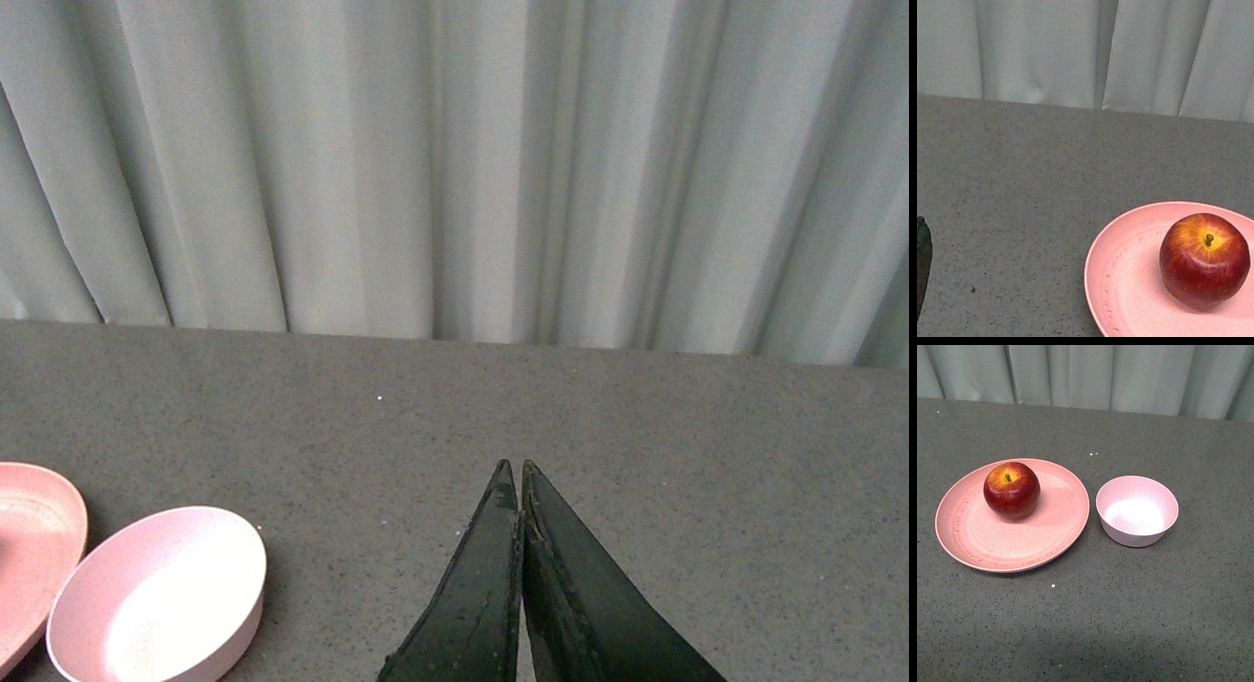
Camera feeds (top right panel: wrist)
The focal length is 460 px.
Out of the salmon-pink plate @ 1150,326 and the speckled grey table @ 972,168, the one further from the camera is the speckled grey table.
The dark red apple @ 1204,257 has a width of 78 mm.
